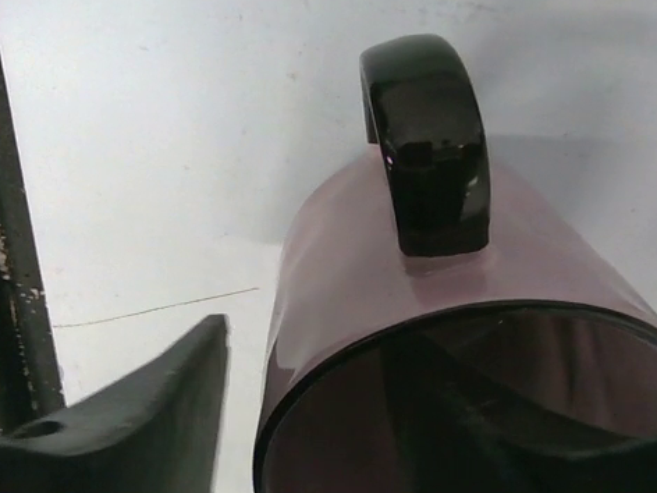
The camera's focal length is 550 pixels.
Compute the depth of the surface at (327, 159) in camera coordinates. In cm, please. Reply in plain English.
The camera sees the surface at (327, 159) at a depth of 16.1 cm.

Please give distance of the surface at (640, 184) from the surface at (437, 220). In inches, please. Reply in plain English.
The straight-line distance between the surface at (640, 184) and the surface at (437, 220) is 4.5 in.

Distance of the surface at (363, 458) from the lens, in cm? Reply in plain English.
The distance from the camera to the surface at (363, 458) is 14.3 cm.

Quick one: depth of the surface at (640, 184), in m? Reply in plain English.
The range from the camera to the surface at (640, 184) is 0.167 m.

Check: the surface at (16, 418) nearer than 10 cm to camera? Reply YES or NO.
NO

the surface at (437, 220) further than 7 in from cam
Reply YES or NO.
NO

